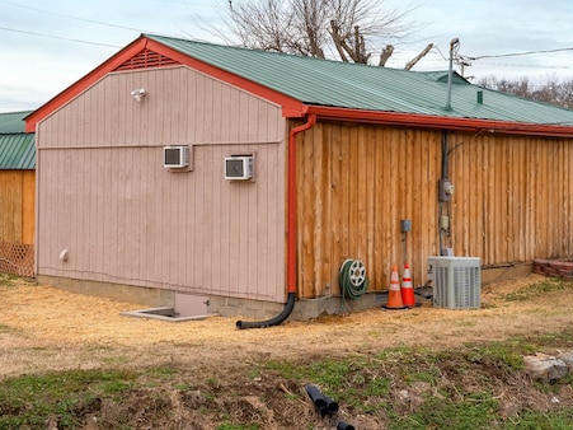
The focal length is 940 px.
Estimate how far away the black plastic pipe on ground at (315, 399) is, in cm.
805.5
